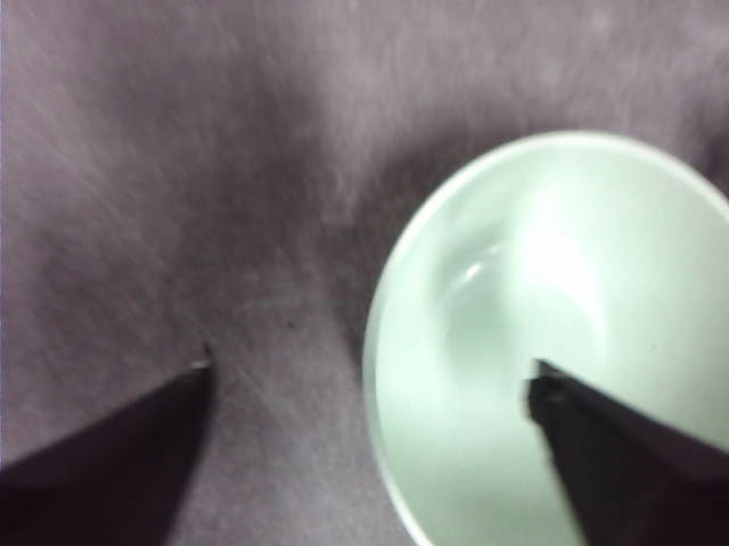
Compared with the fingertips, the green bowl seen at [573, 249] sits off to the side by 3 in right.
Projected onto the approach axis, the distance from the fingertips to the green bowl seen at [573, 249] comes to 3 in.
